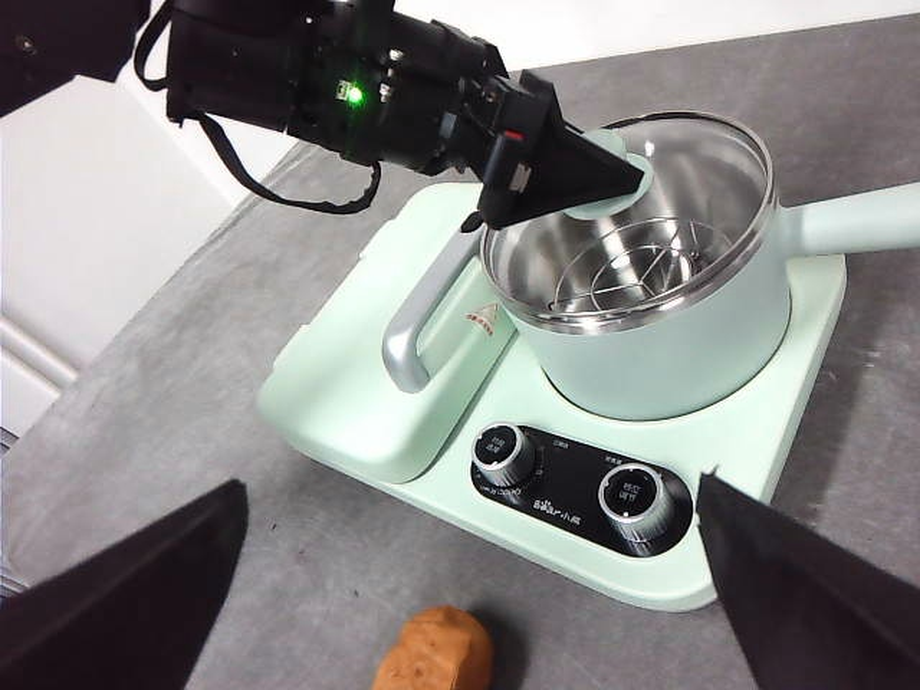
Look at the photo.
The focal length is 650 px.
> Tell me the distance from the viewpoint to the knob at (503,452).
~36.8cm.
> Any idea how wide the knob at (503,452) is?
~3.3cm.
